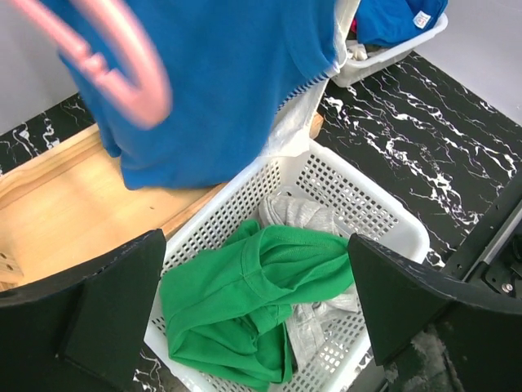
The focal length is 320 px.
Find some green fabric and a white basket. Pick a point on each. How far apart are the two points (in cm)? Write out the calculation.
Green fabric: pixel (227, 301), depth ≈ 38.5 cm
White basket: pixel (354, 71), depth ≈ 59.5 cm
Difference in the image plane ≈ 42.3 cm
Depth difference = 59.5 − 38.5 = 21.0 cm
Straight-line distance = √(difference in the image plane² + depth difference²) = √(42.3² + 21.0²) = 47.2 cm
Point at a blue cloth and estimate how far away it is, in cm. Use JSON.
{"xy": [236, 56], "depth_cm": 30.6}
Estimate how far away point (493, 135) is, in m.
0.649
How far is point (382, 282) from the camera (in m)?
0.109
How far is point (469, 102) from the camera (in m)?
0.680
